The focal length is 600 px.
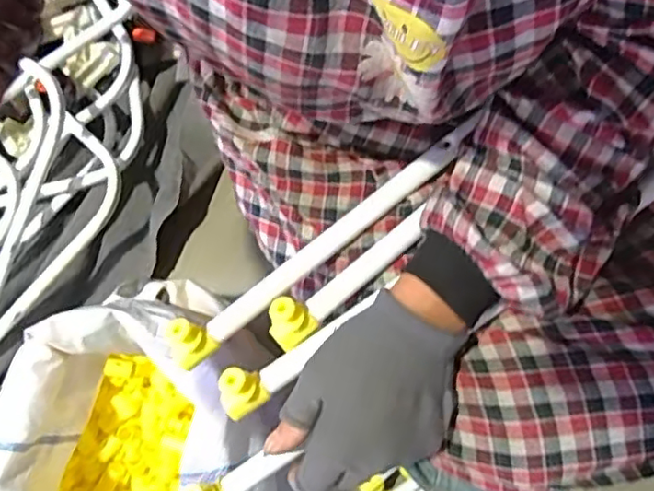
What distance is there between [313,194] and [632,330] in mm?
223

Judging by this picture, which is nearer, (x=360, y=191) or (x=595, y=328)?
(x=595, y=328)

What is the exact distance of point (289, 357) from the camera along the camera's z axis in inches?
15.16

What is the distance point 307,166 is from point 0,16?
208mm

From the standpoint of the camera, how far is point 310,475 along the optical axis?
348 mm

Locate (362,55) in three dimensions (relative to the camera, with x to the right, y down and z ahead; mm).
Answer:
(17, -90, 283)

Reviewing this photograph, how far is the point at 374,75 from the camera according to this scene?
29.2 centimetres

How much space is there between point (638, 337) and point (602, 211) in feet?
0.259

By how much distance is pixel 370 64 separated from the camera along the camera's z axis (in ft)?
0.942

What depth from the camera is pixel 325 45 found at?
27.1 cm

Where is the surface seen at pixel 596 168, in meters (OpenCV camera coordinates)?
(0.149, -0.043, 0.332)

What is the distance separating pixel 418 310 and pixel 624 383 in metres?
0.136

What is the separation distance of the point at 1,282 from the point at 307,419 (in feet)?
1.848

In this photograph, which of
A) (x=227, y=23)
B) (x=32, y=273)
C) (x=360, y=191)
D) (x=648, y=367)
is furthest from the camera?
(x=32, y=273)

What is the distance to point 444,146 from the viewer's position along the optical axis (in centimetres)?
41.9

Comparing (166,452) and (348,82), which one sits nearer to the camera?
(348,82)

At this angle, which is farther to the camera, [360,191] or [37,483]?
[37,483]

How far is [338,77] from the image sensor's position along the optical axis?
290 mm

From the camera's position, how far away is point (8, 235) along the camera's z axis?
0.740 meters

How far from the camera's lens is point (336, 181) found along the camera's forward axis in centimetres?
42.7

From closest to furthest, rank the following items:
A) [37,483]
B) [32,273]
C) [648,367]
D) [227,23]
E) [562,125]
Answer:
[227,23] → [562,125] → [648,367] → [37,483] → [32,273]

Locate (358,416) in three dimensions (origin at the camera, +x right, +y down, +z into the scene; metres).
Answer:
(0.017, 0.094, 0.330)

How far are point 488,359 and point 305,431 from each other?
0.122 metres
